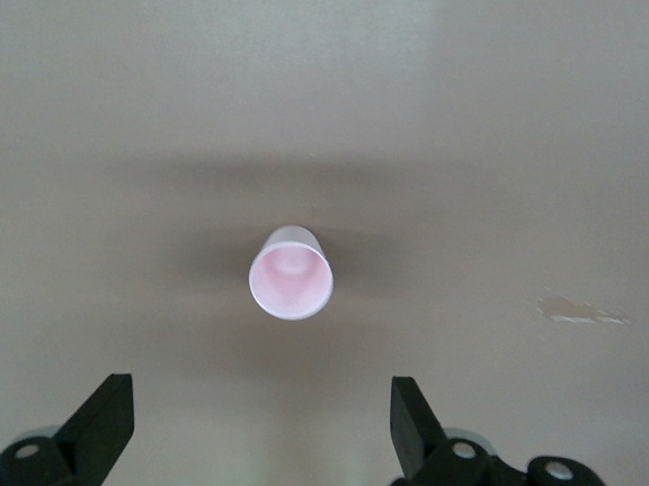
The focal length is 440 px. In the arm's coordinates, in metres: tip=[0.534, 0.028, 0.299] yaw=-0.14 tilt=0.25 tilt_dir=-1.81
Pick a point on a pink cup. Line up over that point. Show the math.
Pink cup: pixel (290, 277)
Spot straight below the gripper: (288, 182)
Gap right in the image ≈ 0.000 m
Gap up in the image ≈ -0.102 m
Image right, in the arm's axes = (cos(yaw), sin(yaw)) = (cos(-0.14), sin(-0.14)) = (0.990, -0.140)
Image up, in the arm's axes = (-sin(yaw), cos(yaw)) = (0.140, 0.990)
Move = gap right × image right + gap up × image up = 0.000 × (0.990, -0.140) + (-0.102) × (0.140, 0.990) = (-0.014, -0.101) m
Target = tip + move = (0.534, 0.028) + (-0.014, -0.101) = (0.520, -0.073) m
Distance to move = √((-0.014)² + (-0.101)²) = 0.102 m
Lined up already (within 0.02 m)? 0.102 ≥ 0.02, so no
